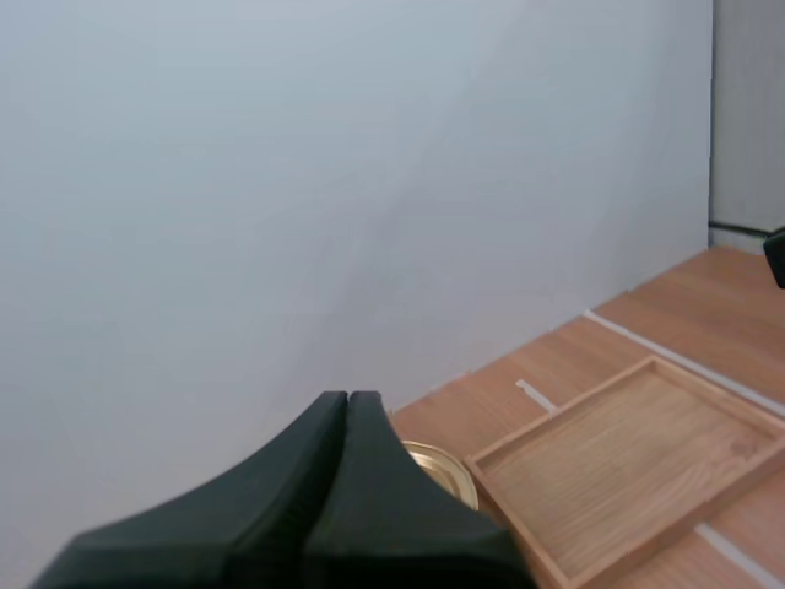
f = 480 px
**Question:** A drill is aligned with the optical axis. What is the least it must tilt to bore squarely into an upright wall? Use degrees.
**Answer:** 26

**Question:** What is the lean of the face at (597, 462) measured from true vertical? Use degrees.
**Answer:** 90

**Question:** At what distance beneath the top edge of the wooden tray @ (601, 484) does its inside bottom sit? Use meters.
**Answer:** 0.016

